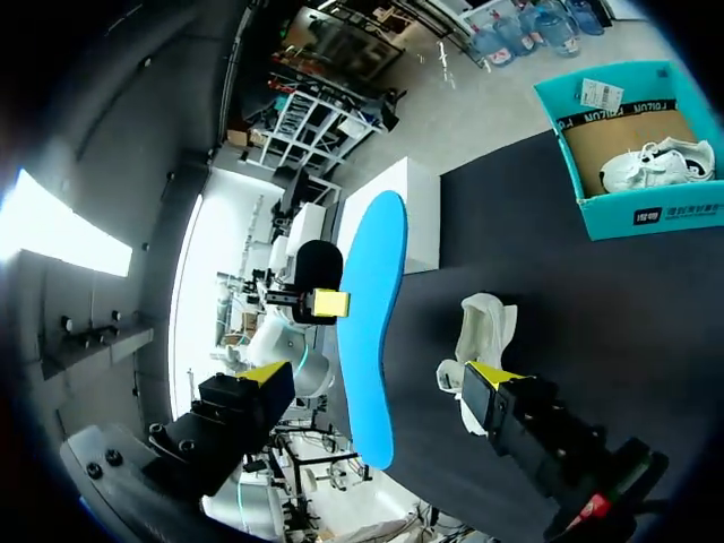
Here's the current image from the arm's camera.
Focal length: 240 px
Operator: What's the camera depth reading for point [258, 466] (m)? Roughly is fine.
Robot: Roughly 3.0 meters
Operator: How far is point [268, 329] from point [322, 91] (m)? Roughly is fine.
Robot: Roughly 3.3 meters
Operator: From where this photo was taken, how far away is point [343, 169] (m)? Roughly is fine.
Robot: Roughly 3.9 meters
Operator: Which one's further back, point [375, 363] or point [497, 319]?
Robot: Point [497, 319]
Operator: distance from camera to point [268, 329] (m)? Roughly is fine.
Robot: Roughly 0.3 meters
Operator: how about point [484, 145], is it farther than 2.6 meters from the camera
Robot: No
Operator: Point [484, 145] to point [497, 319], how far (m)? Roughly is fine.
Robot: Roughly 1.6 meters
